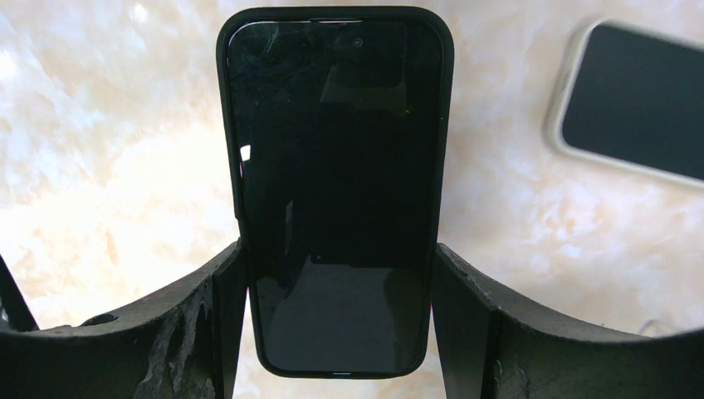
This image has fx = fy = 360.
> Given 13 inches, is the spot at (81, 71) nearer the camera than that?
Yes
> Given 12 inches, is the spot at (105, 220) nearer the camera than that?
Yes
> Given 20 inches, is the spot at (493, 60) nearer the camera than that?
Yes
